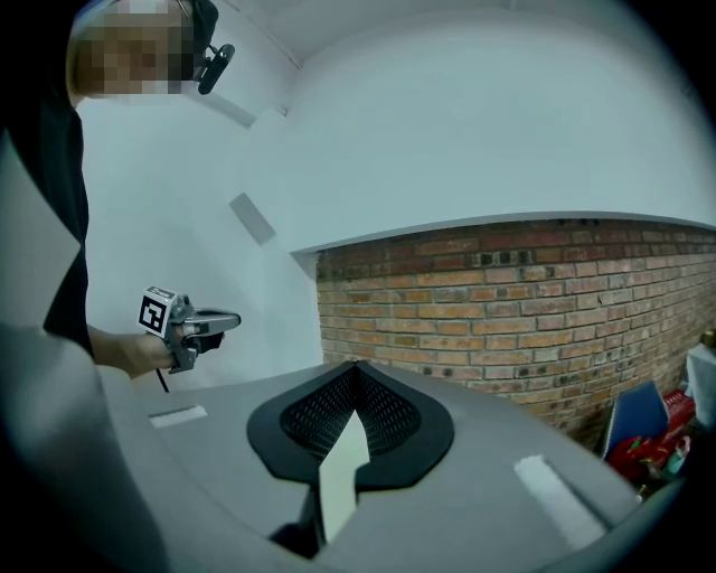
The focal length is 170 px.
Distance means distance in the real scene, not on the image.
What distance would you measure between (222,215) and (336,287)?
23.64 inches

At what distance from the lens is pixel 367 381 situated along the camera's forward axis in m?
0.088

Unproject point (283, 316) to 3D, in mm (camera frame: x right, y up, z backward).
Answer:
(-318, -139, -677)

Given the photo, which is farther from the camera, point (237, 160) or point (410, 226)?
point (237, 160)

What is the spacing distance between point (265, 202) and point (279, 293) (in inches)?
15.27

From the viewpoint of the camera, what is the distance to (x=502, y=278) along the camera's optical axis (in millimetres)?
478

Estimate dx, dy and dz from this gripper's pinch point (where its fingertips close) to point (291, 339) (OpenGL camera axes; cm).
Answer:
(-29.0, -19.7, -59.3)

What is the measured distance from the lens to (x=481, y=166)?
0.367m

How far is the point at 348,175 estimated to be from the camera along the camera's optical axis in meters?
0.561

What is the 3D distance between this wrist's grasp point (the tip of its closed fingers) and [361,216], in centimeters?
51.7

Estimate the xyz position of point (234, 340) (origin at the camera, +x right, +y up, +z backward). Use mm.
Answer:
(-527, -244, -604)

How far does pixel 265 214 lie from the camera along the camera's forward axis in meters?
0.610

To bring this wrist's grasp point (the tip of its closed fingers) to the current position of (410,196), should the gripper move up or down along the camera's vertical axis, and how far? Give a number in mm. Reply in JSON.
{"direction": "up", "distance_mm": 318}

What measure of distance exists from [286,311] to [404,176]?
68.4 centimetres

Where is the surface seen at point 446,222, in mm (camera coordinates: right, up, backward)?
(257, 178, -443)

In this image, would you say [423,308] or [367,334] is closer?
[423,308]

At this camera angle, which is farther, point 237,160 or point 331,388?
point 237,160

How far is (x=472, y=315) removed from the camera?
52.7 centimetres

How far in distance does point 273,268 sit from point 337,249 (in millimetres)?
300

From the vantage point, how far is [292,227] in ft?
2.261

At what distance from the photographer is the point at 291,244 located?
696 millimetres

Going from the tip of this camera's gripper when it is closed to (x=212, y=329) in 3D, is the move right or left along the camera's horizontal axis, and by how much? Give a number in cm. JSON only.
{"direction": "left", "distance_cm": 26.5}

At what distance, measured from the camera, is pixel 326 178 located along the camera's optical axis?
1.984 feet

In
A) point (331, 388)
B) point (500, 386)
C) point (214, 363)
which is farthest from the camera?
point (214, 363)

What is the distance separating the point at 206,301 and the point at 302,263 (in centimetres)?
44.4

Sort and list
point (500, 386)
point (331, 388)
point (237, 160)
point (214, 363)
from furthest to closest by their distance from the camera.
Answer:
point (237, 160) → point (214, 363) → point (500, 386) → point (331, 388)

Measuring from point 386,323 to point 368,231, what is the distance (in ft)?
1.224
